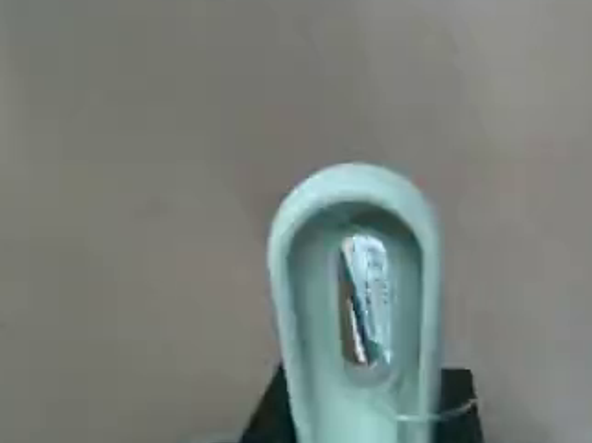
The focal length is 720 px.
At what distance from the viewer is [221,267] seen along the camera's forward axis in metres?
0.23

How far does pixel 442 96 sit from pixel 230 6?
69 millimetres

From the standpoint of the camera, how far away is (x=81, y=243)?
234 mm

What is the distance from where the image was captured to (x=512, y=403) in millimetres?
218

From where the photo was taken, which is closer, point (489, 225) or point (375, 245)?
point (375, 245)

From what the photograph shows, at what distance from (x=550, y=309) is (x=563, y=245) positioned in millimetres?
20

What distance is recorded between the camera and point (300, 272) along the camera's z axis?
0.14 metres

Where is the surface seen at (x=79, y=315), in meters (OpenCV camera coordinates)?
(-0.066, 0.029, 0.237)

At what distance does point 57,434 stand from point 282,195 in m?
0.10

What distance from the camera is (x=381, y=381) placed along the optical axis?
0.506 ft

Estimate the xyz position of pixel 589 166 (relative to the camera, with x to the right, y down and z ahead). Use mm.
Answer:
(88, -17, 205)

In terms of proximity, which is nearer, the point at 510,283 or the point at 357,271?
the point at 357,271

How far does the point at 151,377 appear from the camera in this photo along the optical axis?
23.6cm

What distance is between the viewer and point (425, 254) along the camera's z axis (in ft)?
0.45

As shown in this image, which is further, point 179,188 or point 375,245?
point 179,188

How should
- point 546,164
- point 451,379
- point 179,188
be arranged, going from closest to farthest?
1. point 451,379
2. point 546,164
3. point 179,188

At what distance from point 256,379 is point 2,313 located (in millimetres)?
82

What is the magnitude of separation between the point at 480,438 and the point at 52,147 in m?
0.17

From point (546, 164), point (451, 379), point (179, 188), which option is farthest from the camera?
point (179, 188)

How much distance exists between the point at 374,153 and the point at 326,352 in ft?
0.26

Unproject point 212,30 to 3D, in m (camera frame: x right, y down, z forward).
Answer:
(-0.025, -0.058, 0.219)

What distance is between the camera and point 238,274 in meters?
0.23

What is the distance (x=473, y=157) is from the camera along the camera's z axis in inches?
8.28
